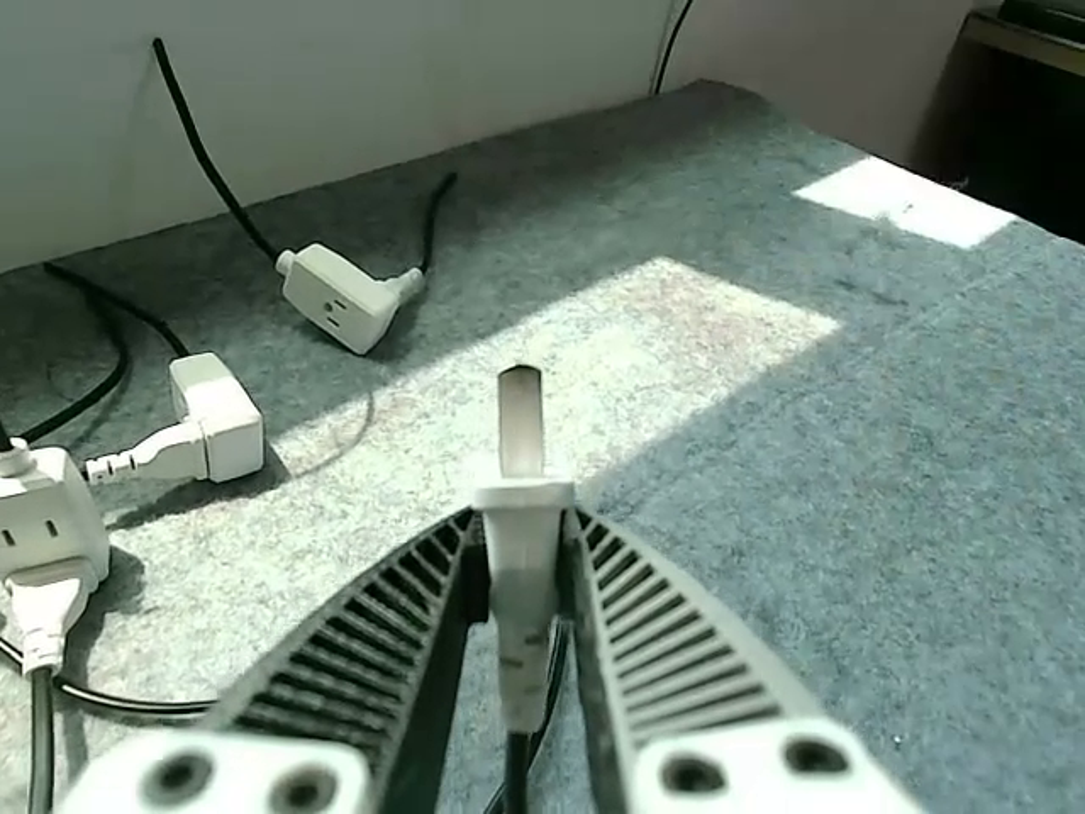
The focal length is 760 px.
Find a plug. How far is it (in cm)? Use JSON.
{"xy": [351, 306], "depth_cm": 34.6}
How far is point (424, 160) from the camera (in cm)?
52.2
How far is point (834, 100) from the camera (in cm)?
83.8
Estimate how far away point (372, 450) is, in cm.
31.8
